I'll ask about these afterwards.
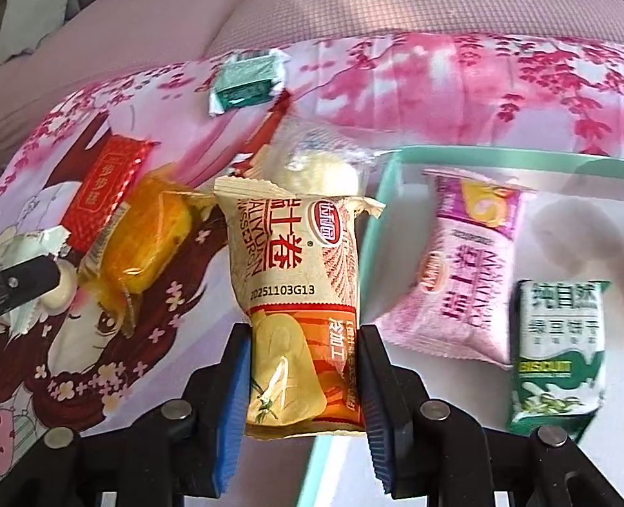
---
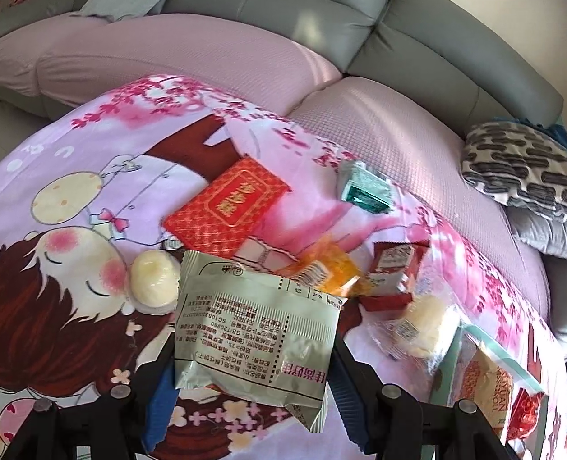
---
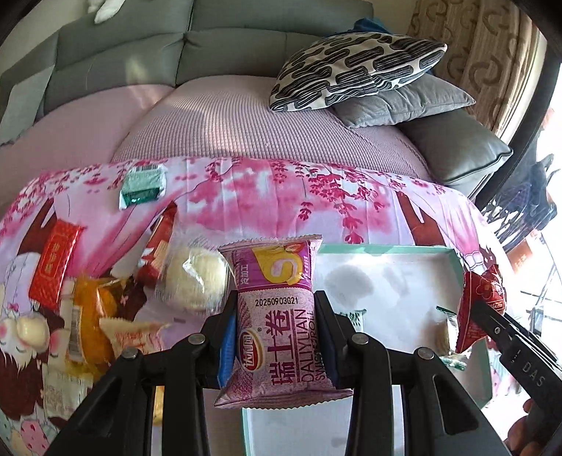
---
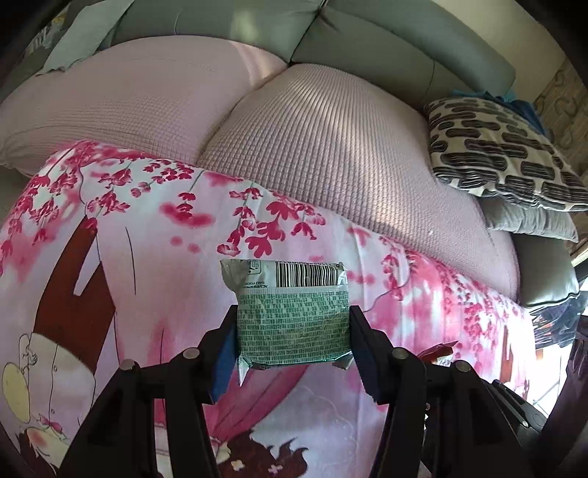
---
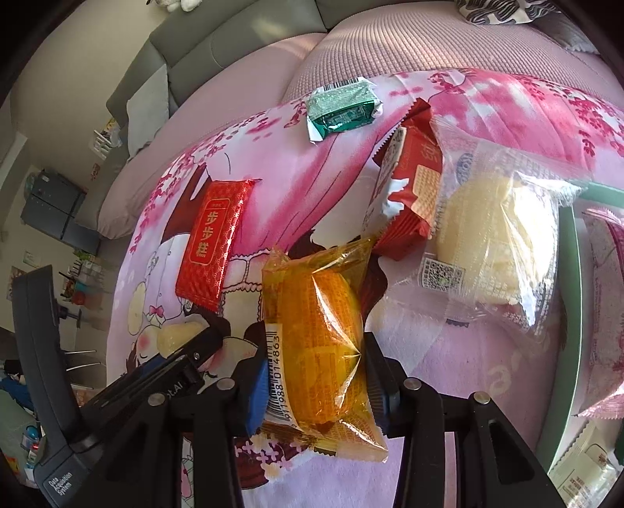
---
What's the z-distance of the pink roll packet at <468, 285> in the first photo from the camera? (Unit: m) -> 0.158 m
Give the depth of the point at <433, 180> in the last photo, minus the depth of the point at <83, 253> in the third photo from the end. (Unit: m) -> -0.101 m
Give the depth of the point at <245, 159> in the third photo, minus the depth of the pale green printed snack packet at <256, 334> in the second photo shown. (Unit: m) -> 0.246 m
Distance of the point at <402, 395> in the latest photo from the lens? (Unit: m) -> 0.071 m
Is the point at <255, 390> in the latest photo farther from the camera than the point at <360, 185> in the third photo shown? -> no
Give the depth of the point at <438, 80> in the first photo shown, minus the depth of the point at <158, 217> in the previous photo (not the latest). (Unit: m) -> 0.112 m
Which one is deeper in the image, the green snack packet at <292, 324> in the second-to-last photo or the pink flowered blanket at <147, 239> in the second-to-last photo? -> the pink flowered blanket
